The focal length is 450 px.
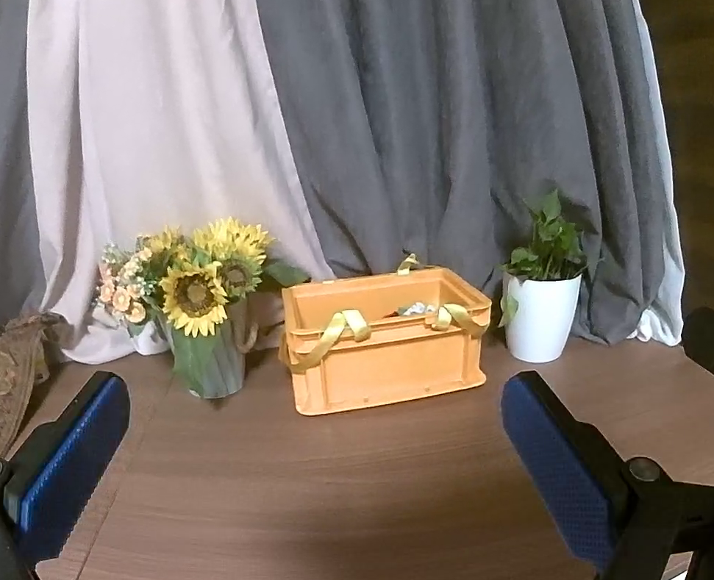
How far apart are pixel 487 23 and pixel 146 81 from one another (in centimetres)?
60.5

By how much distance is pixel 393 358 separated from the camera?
0.632 meters

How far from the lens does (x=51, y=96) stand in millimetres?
601

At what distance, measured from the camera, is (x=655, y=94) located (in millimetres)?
642

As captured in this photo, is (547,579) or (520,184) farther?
(520,184)

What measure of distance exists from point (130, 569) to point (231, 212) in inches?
22.79

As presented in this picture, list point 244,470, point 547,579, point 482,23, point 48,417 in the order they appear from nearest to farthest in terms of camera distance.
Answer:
point 547,579 < point 244,470 < point 48,417 < point 482,23

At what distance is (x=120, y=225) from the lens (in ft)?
2.261

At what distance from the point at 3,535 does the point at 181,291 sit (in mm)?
540

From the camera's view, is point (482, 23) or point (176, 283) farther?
point (482, 23)

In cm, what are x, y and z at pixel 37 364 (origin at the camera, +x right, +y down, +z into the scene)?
(-58.3, 15.4, 67.9)

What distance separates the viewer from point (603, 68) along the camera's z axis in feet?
1.954

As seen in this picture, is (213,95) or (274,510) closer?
(274,510)

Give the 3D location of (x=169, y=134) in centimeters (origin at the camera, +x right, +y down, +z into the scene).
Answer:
(-30.7, -25.2, 66.7)

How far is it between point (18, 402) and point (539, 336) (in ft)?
2.850

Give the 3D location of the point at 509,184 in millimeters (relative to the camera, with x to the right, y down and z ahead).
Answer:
(290, -191, 799)

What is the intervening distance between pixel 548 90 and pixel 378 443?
61.3 cm

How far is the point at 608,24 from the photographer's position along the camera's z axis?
57.9 cm

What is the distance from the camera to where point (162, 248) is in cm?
57.7

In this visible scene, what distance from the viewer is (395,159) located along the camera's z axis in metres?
0.738

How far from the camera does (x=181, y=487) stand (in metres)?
0.490

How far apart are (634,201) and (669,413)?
0.349m

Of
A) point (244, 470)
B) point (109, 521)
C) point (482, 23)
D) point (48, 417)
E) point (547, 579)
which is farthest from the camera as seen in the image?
point (482, 23)
